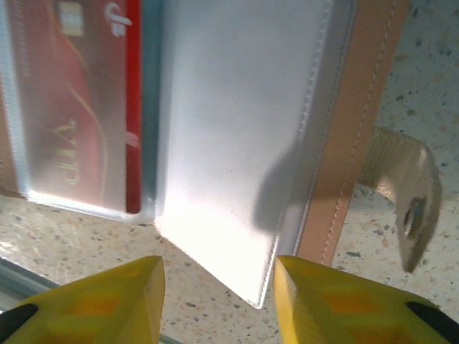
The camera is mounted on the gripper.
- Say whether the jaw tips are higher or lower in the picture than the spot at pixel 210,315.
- higher
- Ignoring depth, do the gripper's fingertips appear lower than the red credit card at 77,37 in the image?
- yes
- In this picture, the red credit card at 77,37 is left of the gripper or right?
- left
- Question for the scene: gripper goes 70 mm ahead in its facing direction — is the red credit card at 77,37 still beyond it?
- no
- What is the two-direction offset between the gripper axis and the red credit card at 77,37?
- 50 mm to the left; 61 mm up
